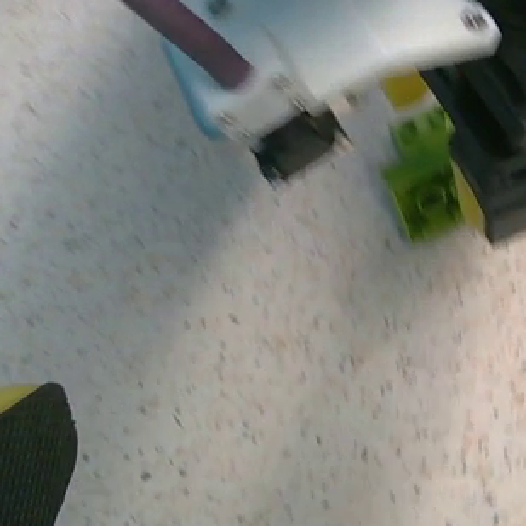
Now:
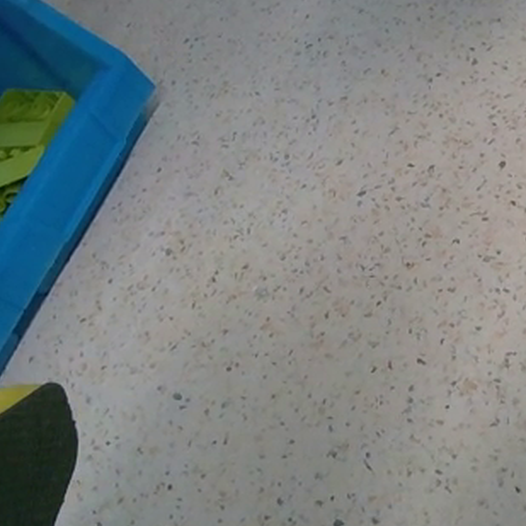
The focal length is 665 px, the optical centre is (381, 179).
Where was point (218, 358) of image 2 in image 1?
[18, 311]
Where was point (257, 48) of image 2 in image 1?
out of view
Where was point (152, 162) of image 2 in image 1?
out of view
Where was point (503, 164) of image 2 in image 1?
hidden
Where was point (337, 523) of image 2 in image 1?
[145, 476]
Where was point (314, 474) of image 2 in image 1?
[121, 429]
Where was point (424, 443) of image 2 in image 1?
[233, 398]
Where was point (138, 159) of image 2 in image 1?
out of view
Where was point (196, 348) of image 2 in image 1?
out of view
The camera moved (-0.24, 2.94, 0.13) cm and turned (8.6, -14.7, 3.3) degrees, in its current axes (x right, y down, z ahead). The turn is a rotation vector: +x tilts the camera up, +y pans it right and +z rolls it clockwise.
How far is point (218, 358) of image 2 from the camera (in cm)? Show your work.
Same point in image 1: (18, 311)
Lens distortion: small
With the camera's turn undone = (18, 311) rotated by (-8.6, 14.7, -3.3) degrees = (216, 416)
Disparity in y = 416 - 358 = 58 px
Pixels from centre = 416 - 179 = 237 px
Depth = (focal length · move down - pixels from centre · move ahead) / disparity = (665 · 2.94 - 237 · 0.13) / 58 = (1955.1 - 30.81) / 58 = 1924.29 / 58 = 33.2 cm
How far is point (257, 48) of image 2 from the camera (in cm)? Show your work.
Same point in image 1: out of view, so can't triangulate
Depth ≈ 44.1 cm
